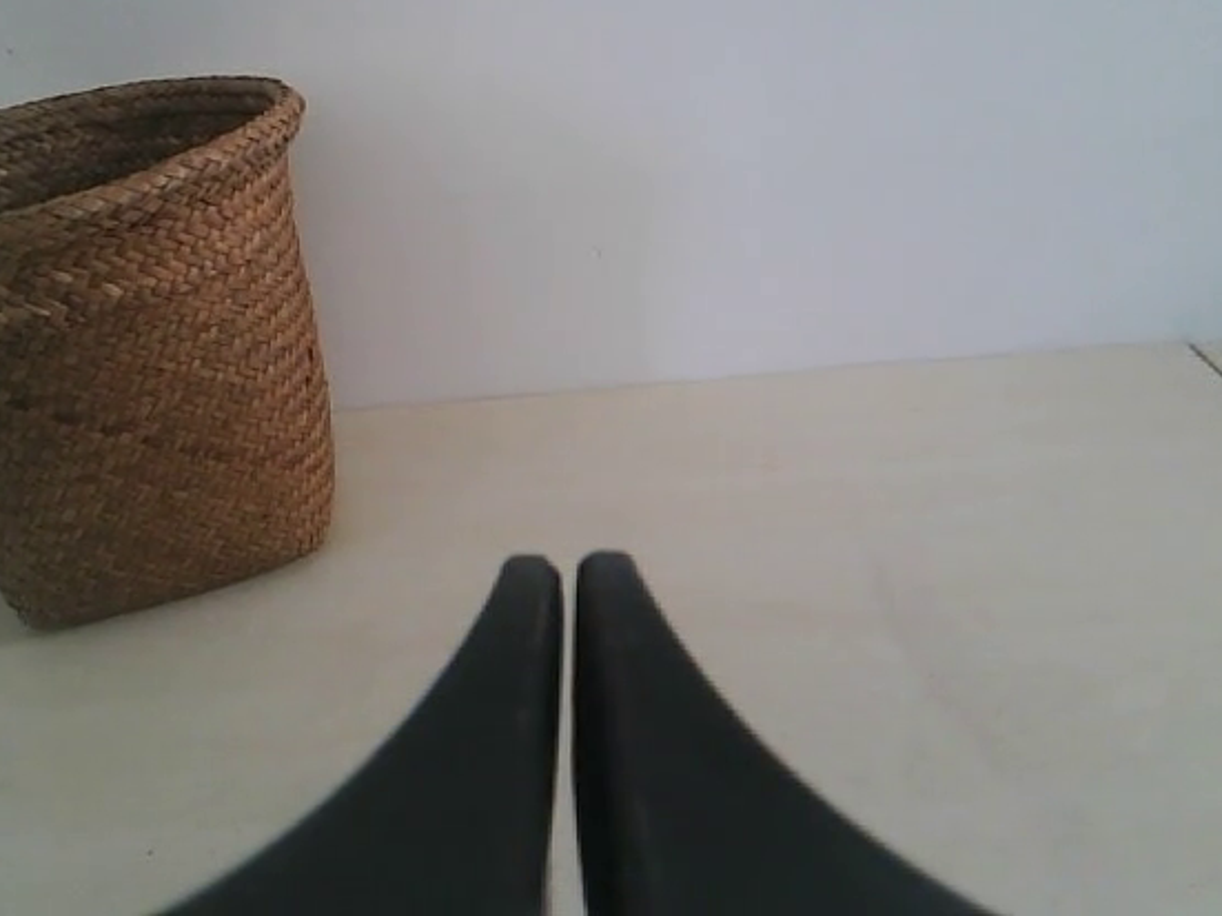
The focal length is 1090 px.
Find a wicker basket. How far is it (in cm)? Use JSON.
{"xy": [107, 351], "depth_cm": 50.4}
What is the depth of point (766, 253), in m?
0.715
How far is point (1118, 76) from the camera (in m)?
0.656
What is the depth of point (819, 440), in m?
0.675
